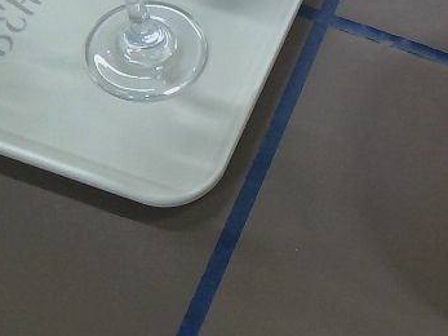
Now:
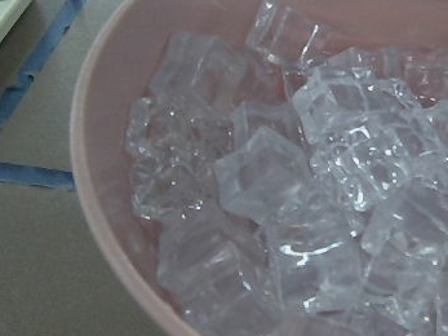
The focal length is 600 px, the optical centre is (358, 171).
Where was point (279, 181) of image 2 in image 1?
out of view
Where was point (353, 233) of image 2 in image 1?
out of view
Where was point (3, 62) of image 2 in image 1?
out of view
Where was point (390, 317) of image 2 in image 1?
out of view
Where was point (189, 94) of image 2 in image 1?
out of view
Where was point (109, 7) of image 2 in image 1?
out of view
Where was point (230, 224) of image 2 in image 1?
out of view
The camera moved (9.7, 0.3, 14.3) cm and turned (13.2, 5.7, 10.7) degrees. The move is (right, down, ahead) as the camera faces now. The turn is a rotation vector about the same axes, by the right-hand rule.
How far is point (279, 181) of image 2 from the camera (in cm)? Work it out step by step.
Same point in image 1: out of view, so can't triangulate
Depth: about 19.1 cm
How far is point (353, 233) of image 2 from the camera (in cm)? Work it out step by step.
Same point in image 1: out of view, so can't triangulate
Depth: about 18.0 cm
